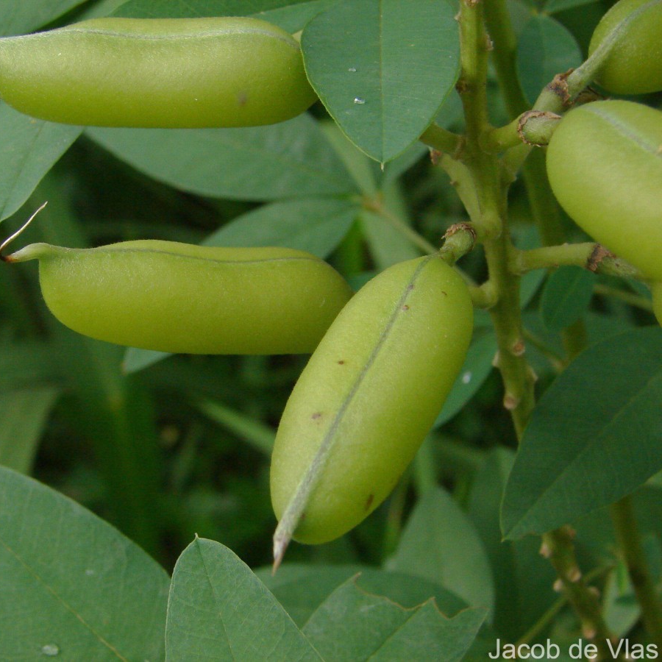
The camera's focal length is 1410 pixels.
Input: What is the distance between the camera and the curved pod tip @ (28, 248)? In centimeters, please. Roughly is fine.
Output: 16
